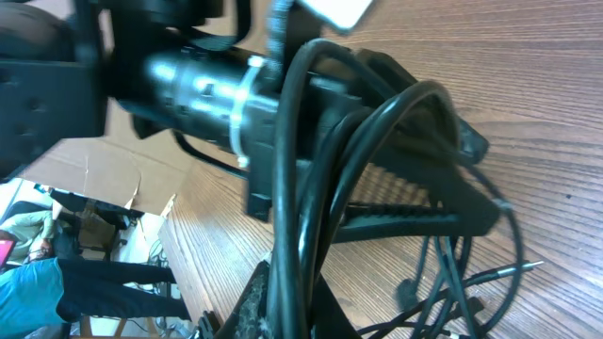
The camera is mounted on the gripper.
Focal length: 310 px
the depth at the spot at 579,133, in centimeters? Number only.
28.7
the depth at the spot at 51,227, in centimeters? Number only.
270.2
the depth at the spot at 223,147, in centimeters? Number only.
15.6
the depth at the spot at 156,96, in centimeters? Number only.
15.8
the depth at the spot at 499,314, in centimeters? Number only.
28.0
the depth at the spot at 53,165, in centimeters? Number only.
67.6
